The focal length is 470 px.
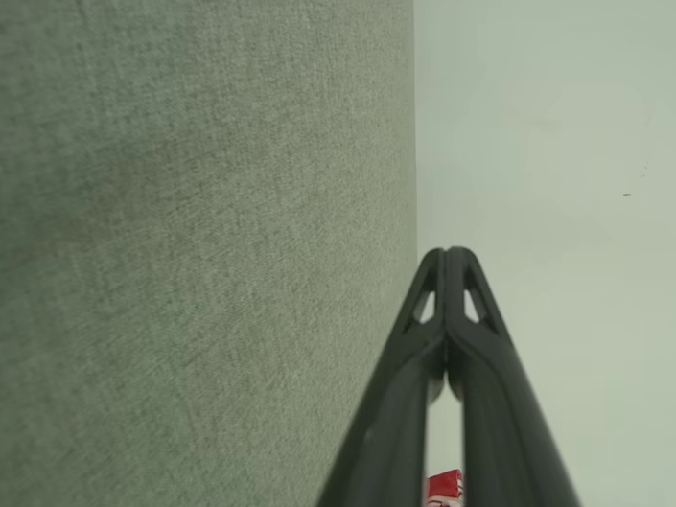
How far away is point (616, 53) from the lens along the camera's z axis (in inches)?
12.71

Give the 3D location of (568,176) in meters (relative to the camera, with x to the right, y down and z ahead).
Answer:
(0.199, -0.066, 0.376)

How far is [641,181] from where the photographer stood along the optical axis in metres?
0.345

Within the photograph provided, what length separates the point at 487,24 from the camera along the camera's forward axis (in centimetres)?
36.8

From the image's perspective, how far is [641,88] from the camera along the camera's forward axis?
32.2 cm

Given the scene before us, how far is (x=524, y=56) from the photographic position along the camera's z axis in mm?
360

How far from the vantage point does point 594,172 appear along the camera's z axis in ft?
1.183

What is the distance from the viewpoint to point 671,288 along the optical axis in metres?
0.369

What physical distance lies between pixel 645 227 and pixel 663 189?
36 mm

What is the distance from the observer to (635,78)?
0.322m

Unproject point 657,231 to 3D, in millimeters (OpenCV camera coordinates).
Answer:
(270, -17, 353)

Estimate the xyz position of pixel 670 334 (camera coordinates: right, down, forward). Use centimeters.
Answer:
(31.1, 8.0, 39.2)

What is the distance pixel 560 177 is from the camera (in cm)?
38.0
